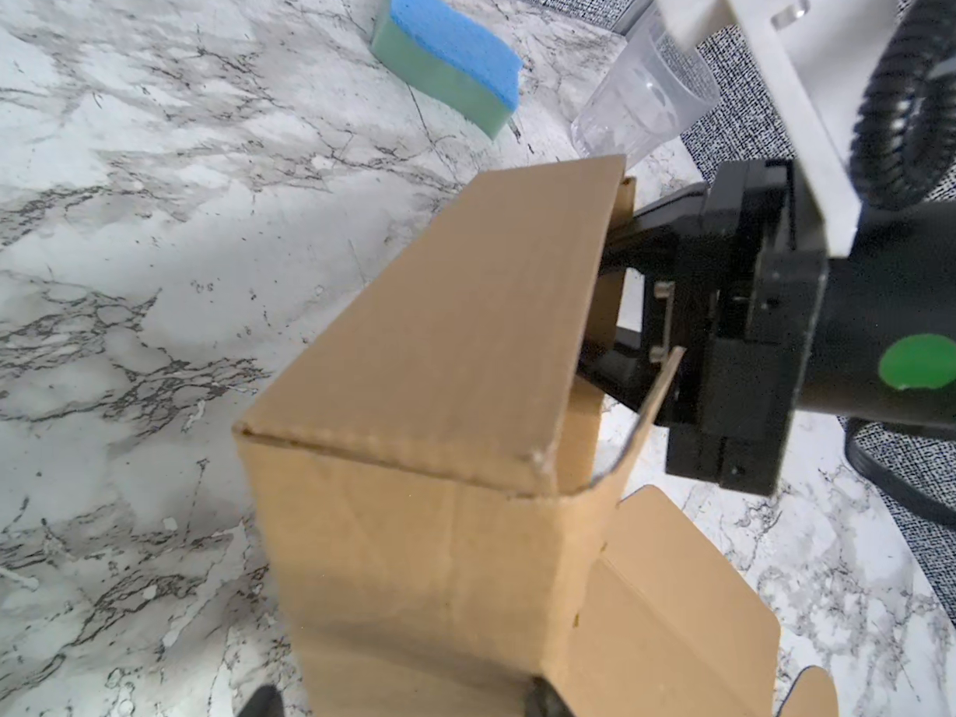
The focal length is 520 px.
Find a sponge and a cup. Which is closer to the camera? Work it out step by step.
Sponge: at (448, 65), depth: about 36.4 cm
Cup: at (642, 89), depth: about 40.2 cm
Comparison: 36.4 < 40.2
Answer: sponge
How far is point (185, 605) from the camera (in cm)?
19.3
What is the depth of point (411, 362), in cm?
8.9
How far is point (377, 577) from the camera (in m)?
0.09
